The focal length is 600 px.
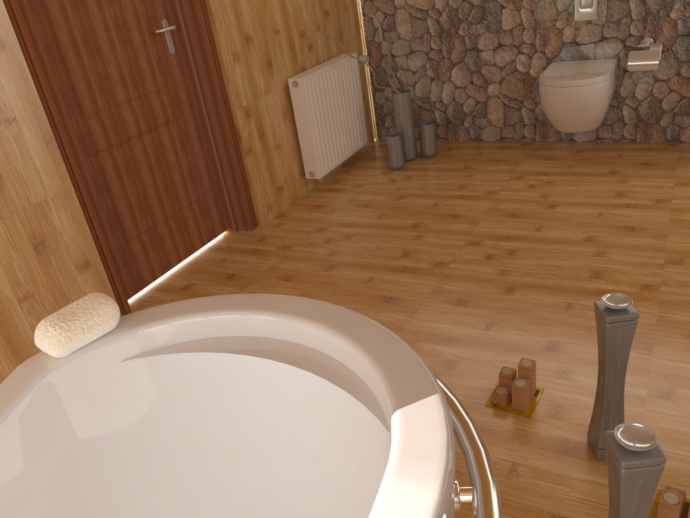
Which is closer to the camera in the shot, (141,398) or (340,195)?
(141,398)

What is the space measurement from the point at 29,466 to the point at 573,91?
3.03 metres

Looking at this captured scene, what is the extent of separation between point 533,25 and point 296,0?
142cm

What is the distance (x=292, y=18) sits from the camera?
134 inches

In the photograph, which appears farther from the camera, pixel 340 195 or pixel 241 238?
pixel 340 195

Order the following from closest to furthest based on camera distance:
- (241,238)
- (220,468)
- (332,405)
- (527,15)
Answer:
(332,405)
(220,468)
(241,238)
(527,15)

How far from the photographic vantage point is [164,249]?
2.93 metres

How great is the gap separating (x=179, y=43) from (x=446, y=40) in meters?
1.80

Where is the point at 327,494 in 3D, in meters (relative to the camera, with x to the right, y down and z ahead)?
(-0.04, 0.49, 1.24)

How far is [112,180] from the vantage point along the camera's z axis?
2.63 metres

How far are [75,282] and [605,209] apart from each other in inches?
95.1

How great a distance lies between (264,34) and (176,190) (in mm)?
978

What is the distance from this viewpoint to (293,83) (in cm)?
338

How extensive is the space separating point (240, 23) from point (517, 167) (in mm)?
1776

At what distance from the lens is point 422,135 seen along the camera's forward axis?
391 centimetres

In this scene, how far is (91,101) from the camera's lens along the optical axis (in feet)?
8.18

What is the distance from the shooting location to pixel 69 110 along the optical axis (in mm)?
2403

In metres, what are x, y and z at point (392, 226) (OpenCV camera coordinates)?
(0.25, -0.17, 3.10)

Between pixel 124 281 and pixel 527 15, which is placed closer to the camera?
pixel 124 281

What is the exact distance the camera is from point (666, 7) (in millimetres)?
3238

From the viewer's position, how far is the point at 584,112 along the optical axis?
3.27m

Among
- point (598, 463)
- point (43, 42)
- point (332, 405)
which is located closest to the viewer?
point (332, 405)

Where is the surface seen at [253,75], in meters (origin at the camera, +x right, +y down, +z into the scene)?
(-0.48, -0.97, 3.16)
